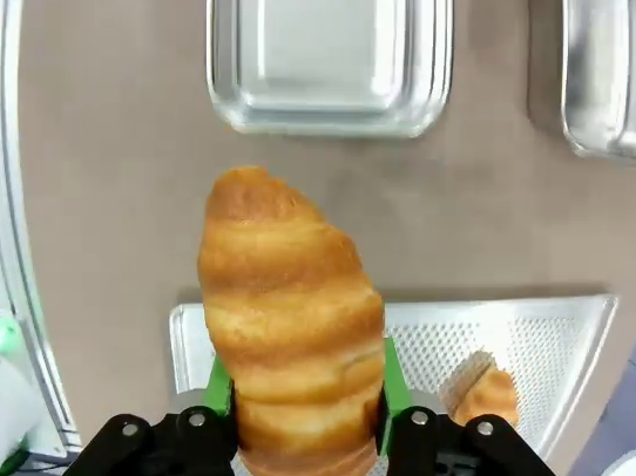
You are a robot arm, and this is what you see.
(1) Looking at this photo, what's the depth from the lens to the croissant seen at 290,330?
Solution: 0.103 m
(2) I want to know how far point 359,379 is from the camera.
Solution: 0.108 m
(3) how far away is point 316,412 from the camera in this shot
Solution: 0.105 m
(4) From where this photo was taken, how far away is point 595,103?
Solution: 0.285 m
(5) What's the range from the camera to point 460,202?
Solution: 0.298 m
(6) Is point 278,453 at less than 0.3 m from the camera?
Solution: yes
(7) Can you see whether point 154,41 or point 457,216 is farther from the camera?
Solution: point 457,216
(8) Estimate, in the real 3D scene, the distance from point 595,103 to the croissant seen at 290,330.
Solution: 0.326 m
